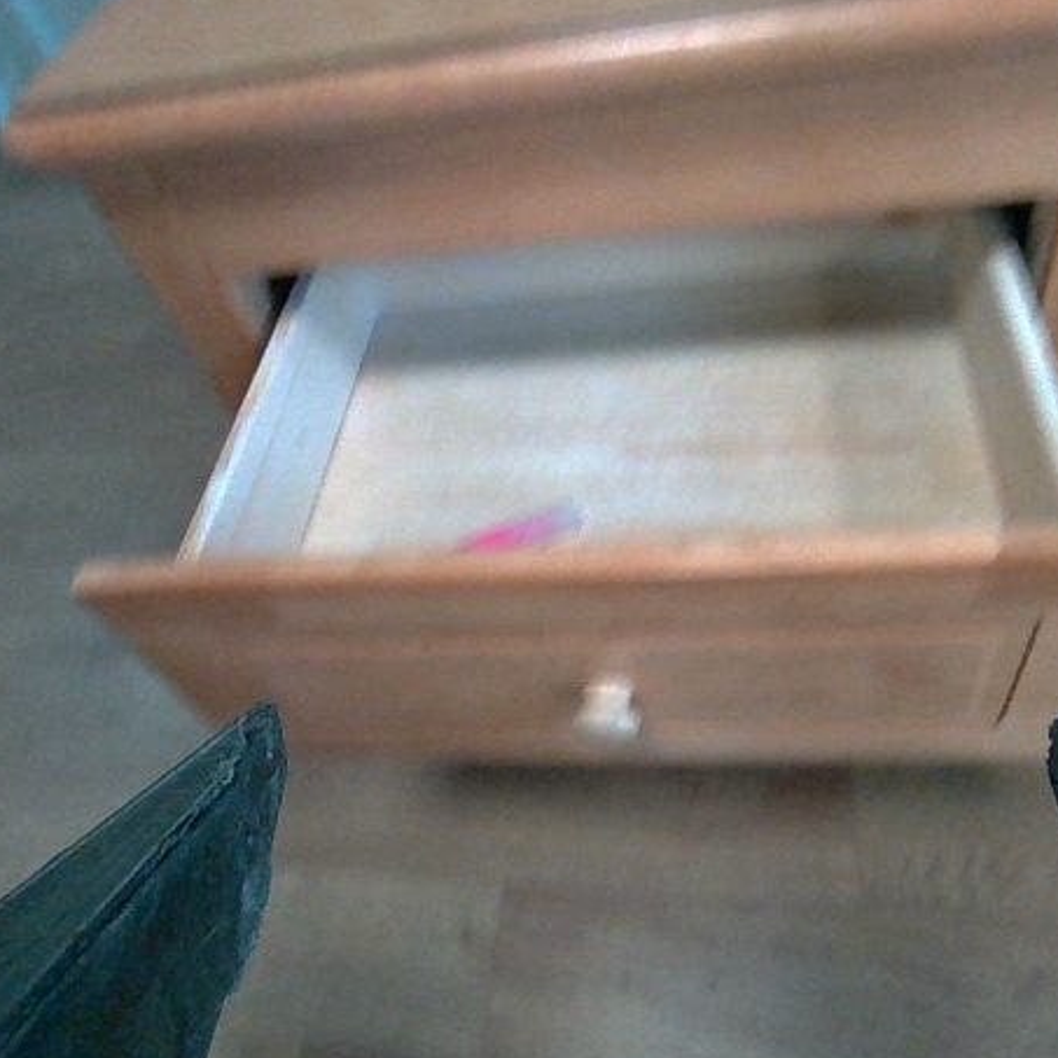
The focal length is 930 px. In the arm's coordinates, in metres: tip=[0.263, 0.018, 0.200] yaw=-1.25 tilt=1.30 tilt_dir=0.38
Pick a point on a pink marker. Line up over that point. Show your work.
Pink marker: pixel (517, 531)
Going straight down, the gripper lands: below the picture
Gap right in the picture ≈ -0.082 m
Gap up in the picture ≈ 0.256 m
Picture right, in the arm's axes = (cos(yaw), sin(yaw)) = (cos(-1.25), sin(-1.25)) = (0.315, -0.949)
Picture up, in the arm's axes = (-sin(yaw), cos(yaw)) = (0.949, 0.315)
Move = gap right × picture right + gap up × picture up = -0.082 × (0.315, -0.949) + 0.256 × (0.949, 0.315) = (0.217, 0.158) m
New position = tip + move = (0.263, 0.018) + (0.217, 0.158) = (0.480, 0.176) m
Distance to move = √(0.217² + 0.158²) = 0.268 m
Lined up before the move (within 0.02 m)? 0.268 ≥ 0.02, so no
